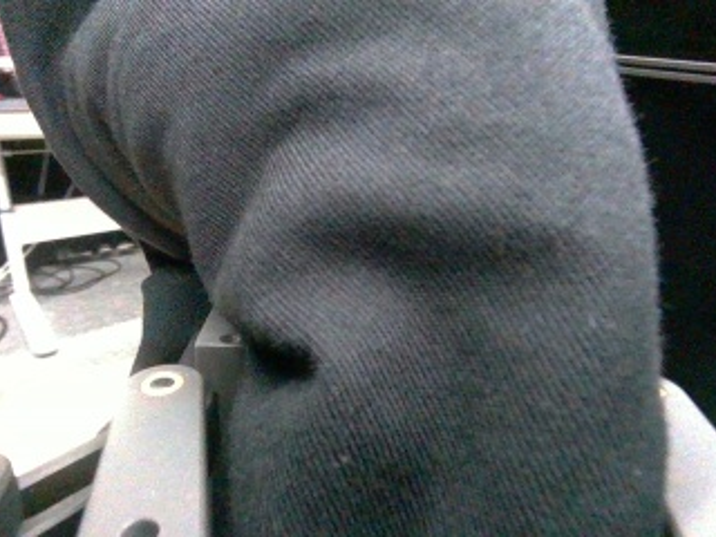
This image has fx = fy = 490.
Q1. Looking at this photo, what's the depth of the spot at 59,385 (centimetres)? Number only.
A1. 144.1

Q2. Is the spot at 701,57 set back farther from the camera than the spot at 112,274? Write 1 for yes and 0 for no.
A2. 0

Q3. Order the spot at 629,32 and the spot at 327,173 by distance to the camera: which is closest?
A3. spot at 327,173

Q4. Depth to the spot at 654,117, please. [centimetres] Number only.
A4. 116.0

